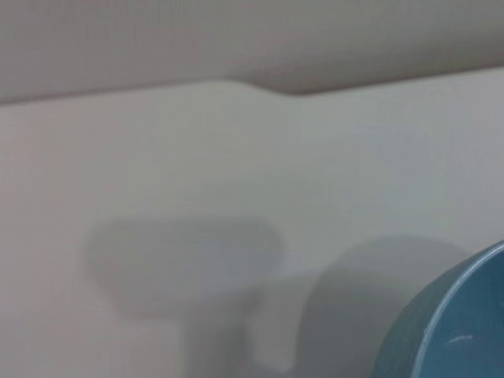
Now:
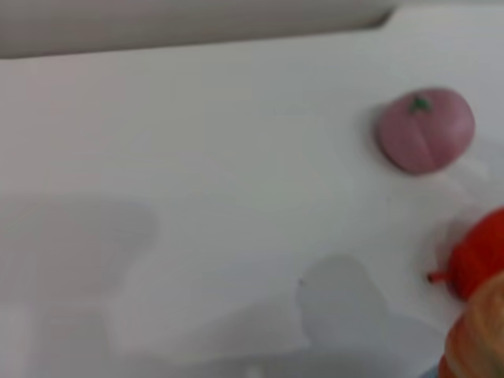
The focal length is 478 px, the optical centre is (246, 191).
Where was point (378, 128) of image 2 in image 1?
out of view
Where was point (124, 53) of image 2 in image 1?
[389, 84]
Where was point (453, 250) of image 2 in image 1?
out of view
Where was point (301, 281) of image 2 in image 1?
out of view
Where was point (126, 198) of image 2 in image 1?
[411, 212]
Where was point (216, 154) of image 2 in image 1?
[484, 173]
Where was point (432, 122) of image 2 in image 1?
out of view
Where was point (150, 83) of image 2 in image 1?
[415, 109]
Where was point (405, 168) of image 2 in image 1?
out of view
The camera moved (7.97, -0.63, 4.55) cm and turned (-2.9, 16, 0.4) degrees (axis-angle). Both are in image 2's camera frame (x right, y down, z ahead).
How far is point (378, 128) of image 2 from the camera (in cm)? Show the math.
Match in image 1: out of view, so can't triangulate
Estimated depth ≈ 36.5 cm
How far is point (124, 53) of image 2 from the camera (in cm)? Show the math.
Match in image 1: (389, 84)
Lens distortion: small
Corrected for the turn = (389, 84) rotated by (2.9, -16, -0.4) degrees = (252, 63)
Shift in x = 252 - 124 = 128 px
Pixels from centre = 252 - 246 = 6 px
Depth = (focal length · move right - pixels from centre · move ahead) / shift = (478 · 7.97 - 6 · 4.55) / 128 = (3809.66 - 27.3) / 128 = 3782.36 / 128 = 29.5 cm
